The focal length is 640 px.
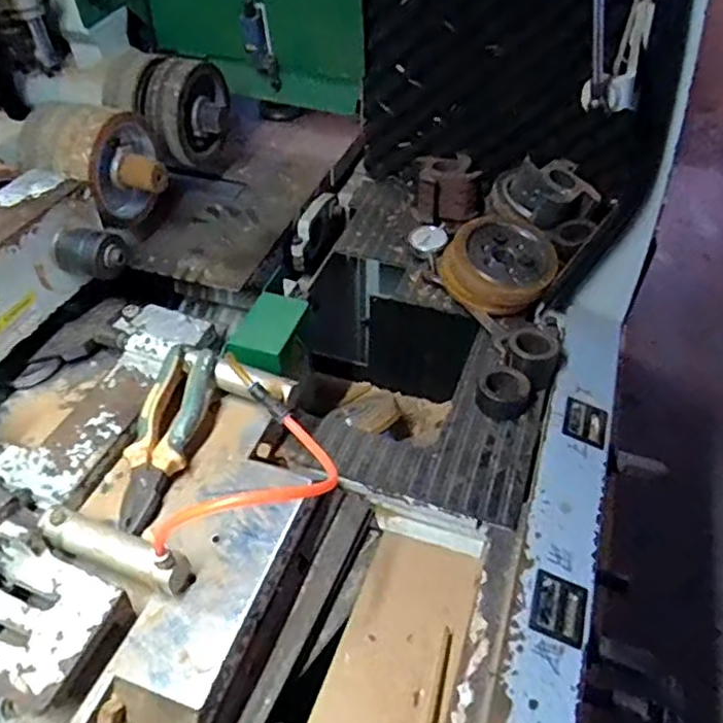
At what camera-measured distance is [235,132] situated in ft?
3.547

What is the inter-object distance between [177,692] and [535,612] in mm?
296

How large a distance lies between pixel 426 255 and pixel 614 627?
92.0 centimetres

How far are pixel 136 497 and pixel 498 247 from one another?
53.3cm

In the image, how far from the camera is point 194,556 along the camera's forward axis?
1.784 feet

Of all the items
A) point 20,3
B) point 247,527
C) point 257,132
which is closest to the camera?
point 247,527

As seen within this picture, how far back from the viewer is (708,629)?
1.377m

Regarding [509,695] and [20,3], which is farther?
[20,3]

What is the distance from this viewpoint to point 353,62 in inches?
36.69

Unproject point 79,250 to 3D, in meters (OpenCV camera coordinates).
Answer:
(-0.283, -0.111, 0.647)

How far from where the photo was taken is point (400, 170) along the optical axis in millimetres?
1024

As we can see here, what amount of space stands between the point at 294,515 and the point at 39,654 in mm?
216

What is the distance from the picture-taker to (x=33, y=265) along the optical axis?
0.640 metres

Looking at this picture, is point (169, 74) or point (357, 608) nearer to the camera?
point (357, 608)

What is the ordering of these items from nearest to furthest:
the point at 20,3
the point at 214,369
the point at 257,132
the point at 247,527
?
the point at 247,527 < the point at 214,369 < the point at 20,3 < the point at 257,132

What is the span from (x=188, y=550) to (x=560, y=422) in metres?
0.401

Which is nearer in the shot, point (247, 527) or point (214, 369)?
point (247, 527)

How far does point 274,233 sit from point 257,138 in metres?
0.278

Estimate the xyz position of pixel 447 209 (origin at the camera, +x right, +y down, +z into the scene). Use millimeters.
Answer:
(126, -222, 941)

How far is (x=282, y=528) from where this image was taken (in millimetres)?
563

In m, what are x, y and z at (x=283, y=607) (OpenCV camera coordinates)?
(-0.068, 0.216, 0.568)

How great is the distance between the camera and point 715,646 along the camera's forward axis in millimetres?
1343

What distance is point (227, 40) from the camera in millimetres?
942
